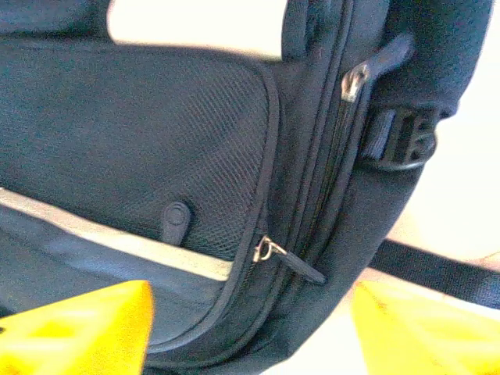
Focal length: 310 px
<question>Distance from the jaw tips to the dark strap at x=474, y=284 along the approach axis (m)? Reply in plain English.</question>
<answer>The gripper's remaining advance to be level with the dark strap at x=474, y=284 is 0.077 meters.</answer>
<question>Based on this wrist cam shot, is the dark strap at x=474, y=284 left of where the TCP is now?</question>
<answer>No</answer>
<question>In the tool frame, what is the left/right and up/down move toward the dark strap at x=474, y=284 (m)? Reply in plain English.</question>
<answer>The alignment correction needed for the dark strap at x=474, y=284 in the gripper's frame is 0.141 meters to the right and 0.069 meters down.</answer>
